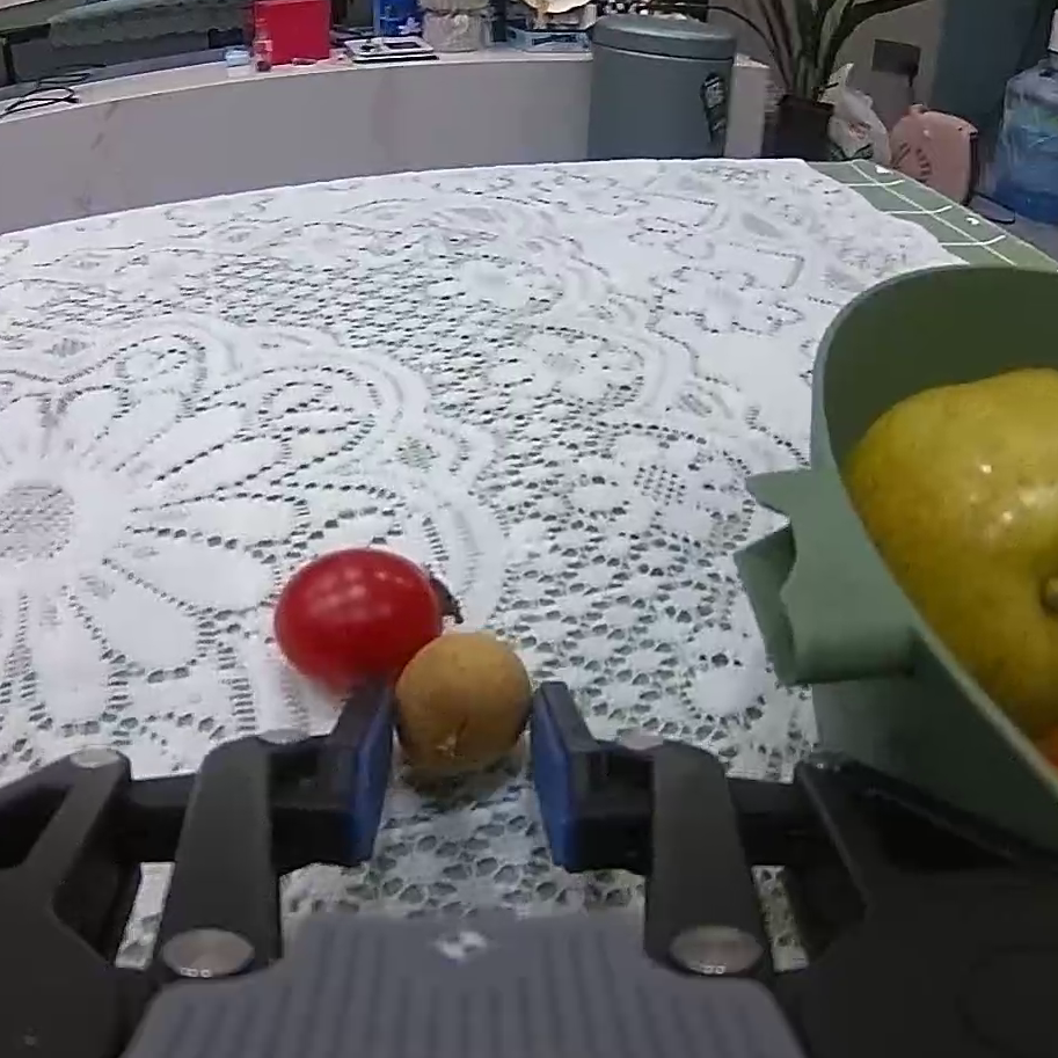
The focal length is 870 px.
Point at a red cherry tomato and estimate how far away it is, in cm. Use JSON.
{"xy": [351, 618], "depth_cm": 17.1}
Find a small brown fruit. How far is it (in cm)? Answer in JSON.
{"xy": [461, 691], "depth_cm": 15.8}
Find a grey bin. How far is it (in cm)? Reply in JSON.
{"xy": [661, 74], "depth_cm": 126.8}
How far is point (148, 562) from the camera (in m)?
0.216
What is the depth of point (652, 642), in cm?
19.5
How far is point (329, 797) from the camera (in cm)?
9.8
